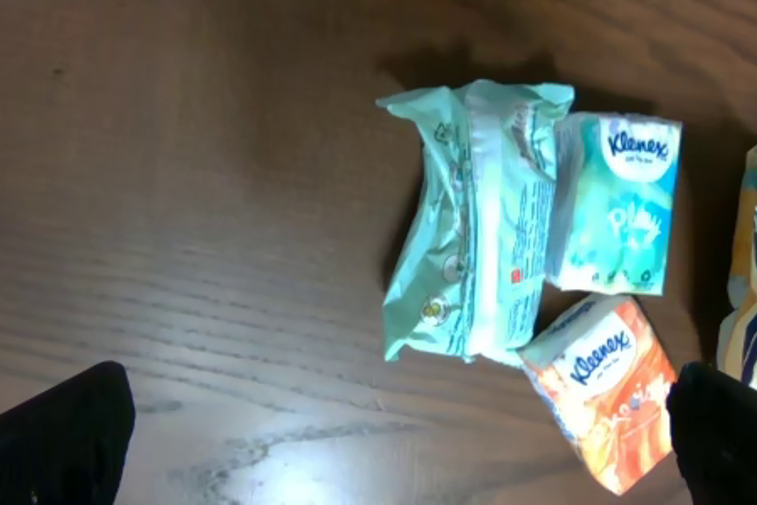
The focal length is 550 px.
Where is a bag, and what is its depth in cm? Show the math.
Pixel: (465, 292)
Edges: (472, 355), (476, 81)
Span in pixels = sqrt((476 - 472)^2 + (355 - 81)^2) = 274 px
True span: about 10.8 cm
Distance from the camera = focal length * true span / span in pixels = 550 * 10.8 / 274 = 21.7 cm
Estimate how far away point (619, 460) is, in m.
0.231
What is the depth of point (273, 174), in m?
0.228
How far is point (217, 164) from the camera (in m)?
0.224
